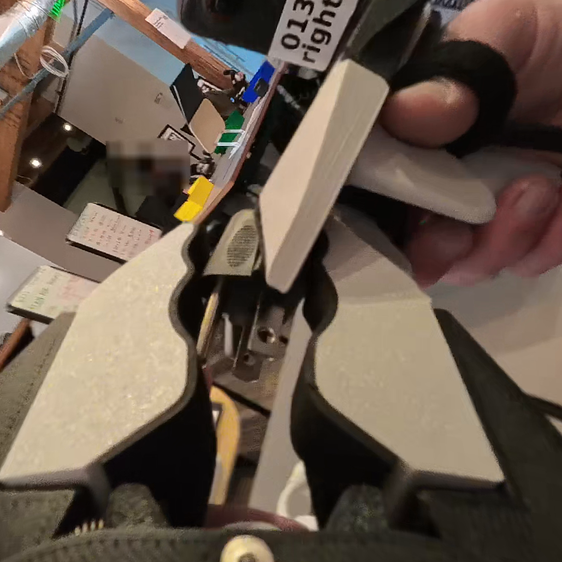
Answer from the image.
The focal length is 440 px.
Which is nearer to us in this shot, the spot at [271, 370] or the spot at [349, 207]?
=> the spot at [349, 207]
How far from the camera would you say the spot at [524, 443] is? Roughly is fine. Say it as you would aloud.
=> seven centimetres
I'm trying to tell which is farther from the camera, the spot at [255, 386] or the spot at [37, 24].
=> the spot at [37, 24]
